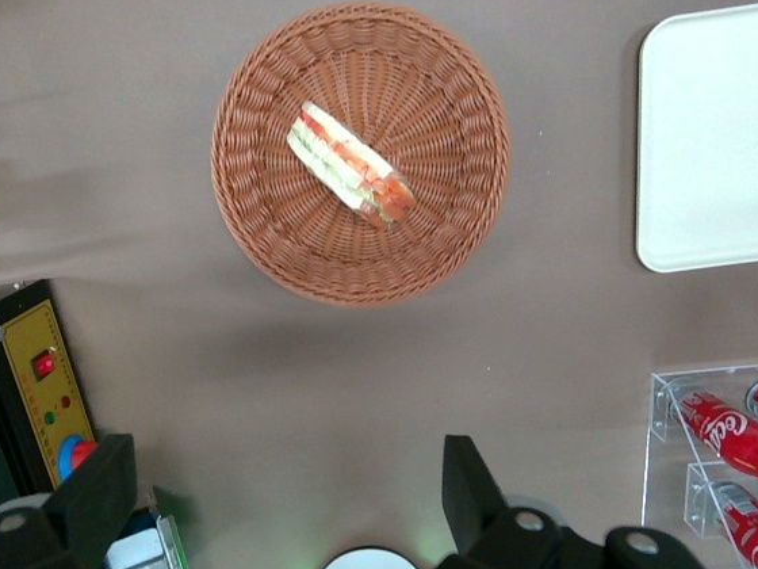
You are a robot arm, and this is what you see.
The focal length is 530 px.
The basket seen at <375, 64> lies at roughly 20.9 in from the camera.
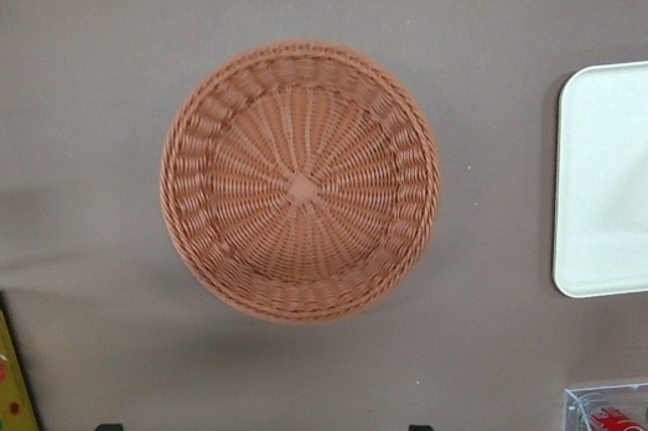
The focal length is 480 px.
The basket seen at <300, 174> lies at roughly 21.3 in from the camera.
